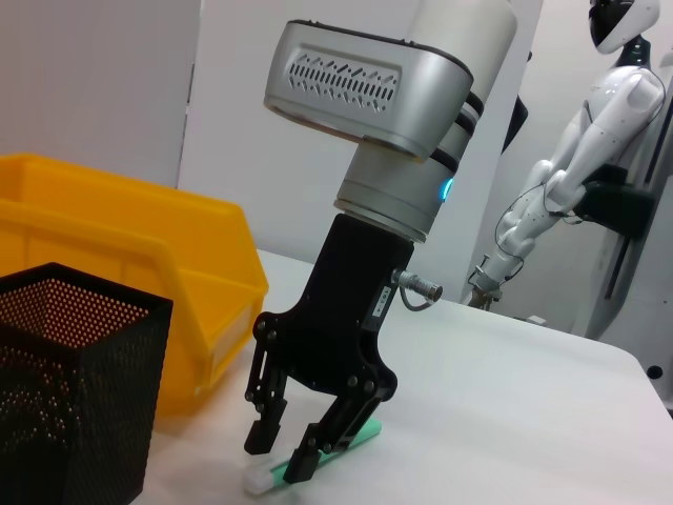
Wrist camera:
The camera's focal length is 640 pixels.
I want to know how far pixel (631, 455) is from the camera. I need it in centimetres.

Looks like 49.6 cm.

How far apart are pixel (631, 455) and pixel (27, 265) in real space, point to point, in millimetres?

Around 451 mm, point to point.

